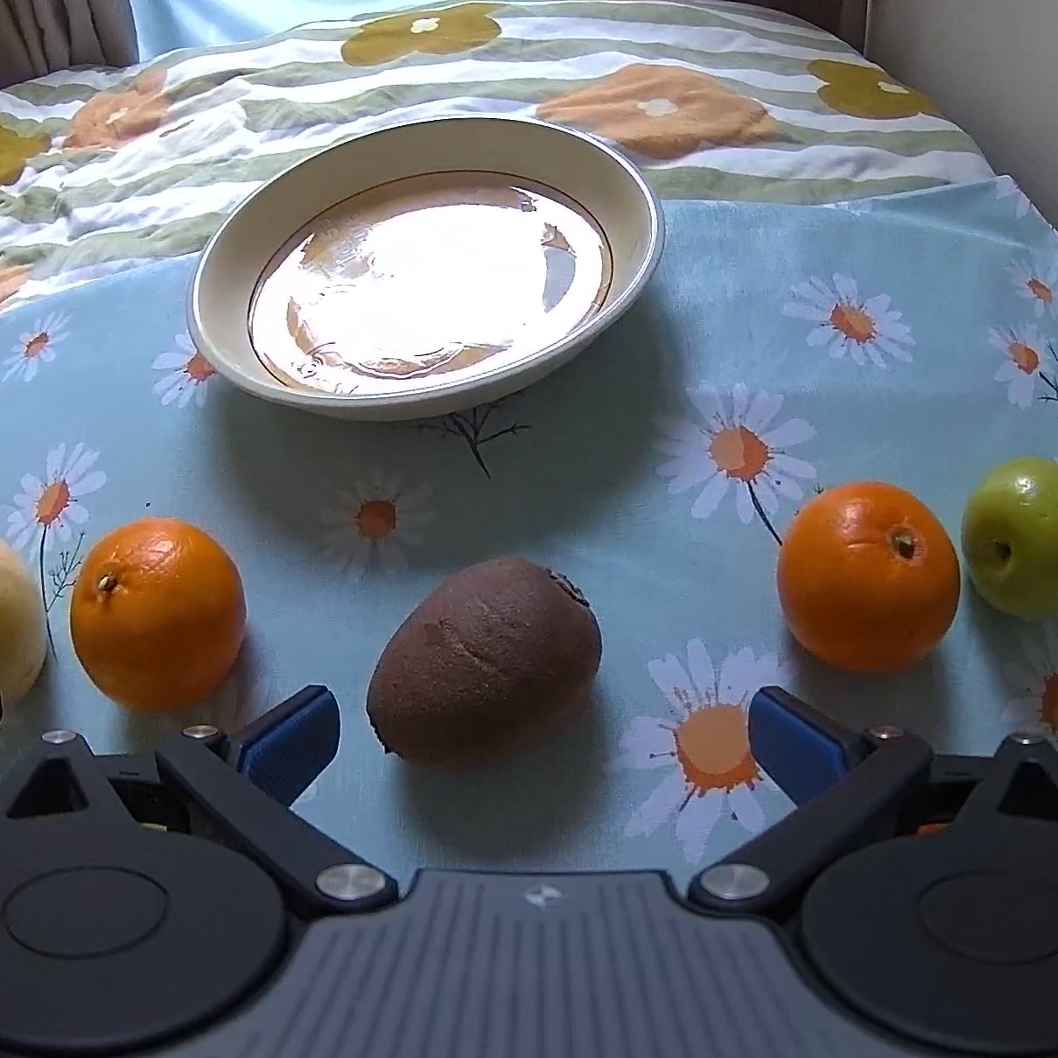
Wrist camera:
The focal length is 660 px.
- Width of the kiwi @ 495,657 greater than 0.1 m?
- no
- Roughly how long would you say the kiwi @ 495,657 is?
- 7 cm
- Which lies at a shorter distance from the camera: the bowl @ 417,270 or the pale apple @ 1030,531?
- the pale apple
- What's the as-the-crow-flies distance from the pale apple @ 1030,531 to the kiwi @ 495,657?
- 16 cm
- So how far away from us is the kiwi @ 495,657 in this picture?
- 16 cm
